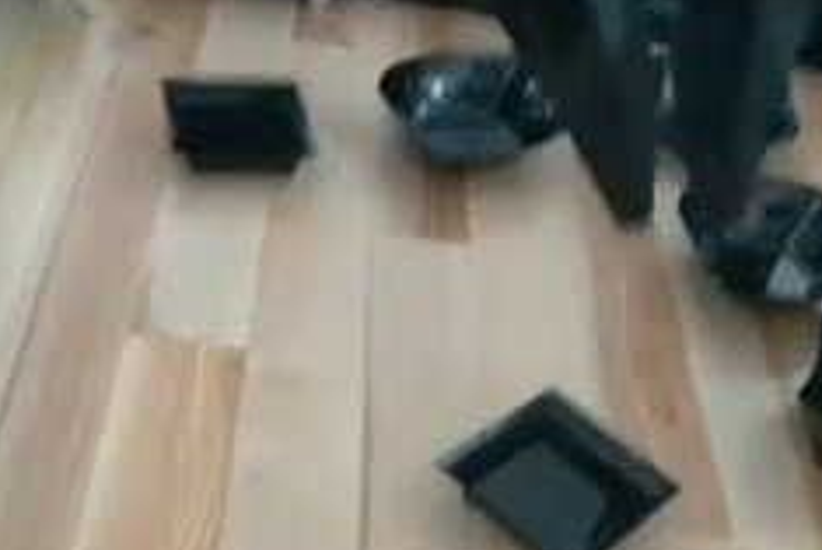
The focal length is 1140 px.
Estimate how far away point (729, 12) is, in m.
0.272
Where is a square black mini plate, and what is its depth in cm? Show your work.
Location: (568, 488)
Endpoints: (492, 427), (625, 535)
Size in the image = √((625 - 492)² + (535 - 427)²) = 171 px
Real size ≈ 6.1 cm
Depth = focal length × real size / size in the image = 1140 × 6.1 / 171 = 40.7 cm
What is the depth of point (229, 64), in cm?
55.5
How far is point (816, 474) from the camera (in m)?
0.436
